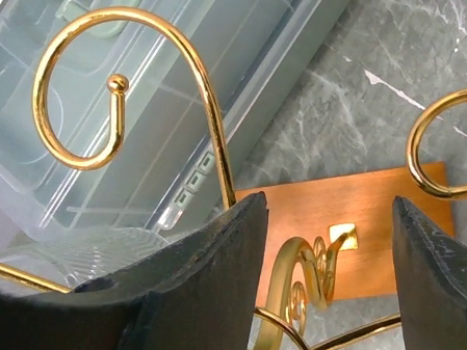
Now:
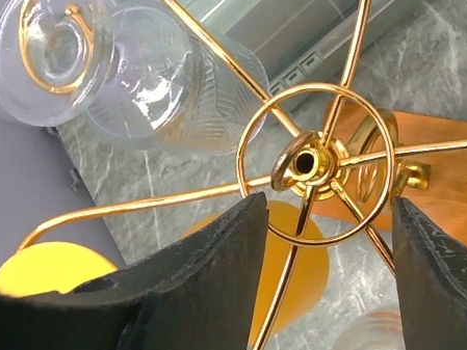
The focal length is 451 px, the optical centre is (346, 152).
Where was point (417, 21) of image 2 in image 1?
[306, 89]
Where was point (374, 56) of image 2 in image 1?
[277, 131]
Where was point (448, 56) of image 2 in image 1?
[343, 113]
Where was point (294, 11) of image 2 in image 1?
[172, 124]
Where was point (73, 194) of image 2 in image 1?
out of view
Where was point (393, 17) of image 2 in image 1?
[280, 93]
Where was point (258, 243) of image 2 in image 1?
on the gripper
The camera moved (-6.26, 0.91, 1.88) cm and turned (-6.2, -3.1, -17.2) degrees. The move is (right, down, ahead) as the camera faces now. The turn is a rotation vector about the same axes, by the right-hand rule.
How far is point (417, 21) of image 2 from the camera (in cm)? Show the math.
In image 1: (306, 89)
Lens distortion: small
With the camera's turn undone = (306, 89) rotated by (6.2, 3.1, 17.2) degrees = (358, 34)
Parallax in x = 358 - 417 = -59 px
Pixels from centre = 358 - 346 = 12 px
Depth = (focal length * move right - pixels from centre * move ahead) / parallax = (451 * (-6.26) - 12 * 1.88) / (-59) = (-2823.26 - 22.56) / (-59) = -2845.82 / (-59) = 48.2 cm
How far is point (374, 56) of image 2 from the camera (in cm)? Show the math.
In image 1: (277, 131)
Lens distortion: small
With the camera's turn undone = (277, 131) rotated by (6.2, 3.1, 17.2) degrees = (317, 67)
Parallax in x = 317 - 374 = -57 px
Pixels from centre = 317 - 346 = -29 px
Depth = (focal length * move right - pixels from centre * move ahead) / parallax = (451 * (-6.26) - (-29) * 1.88) / (-57) = (-2823.26 - (-54.52)) / (-57) = -2768.74 / (-57) = 48.6 cm
